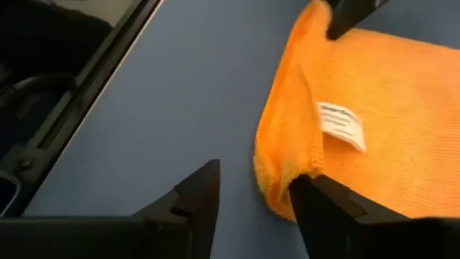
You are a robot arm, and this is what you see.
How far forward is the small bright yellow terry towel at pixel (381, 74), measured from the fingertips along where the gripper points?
about 7.7 cm
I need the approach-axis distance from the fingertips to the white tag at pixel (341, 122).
about 2.8 cm
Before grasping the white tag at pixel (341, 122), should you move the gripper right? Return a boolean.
true
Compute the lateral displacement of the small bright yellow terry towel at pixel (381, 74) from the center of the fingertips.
9.8 cm to the right
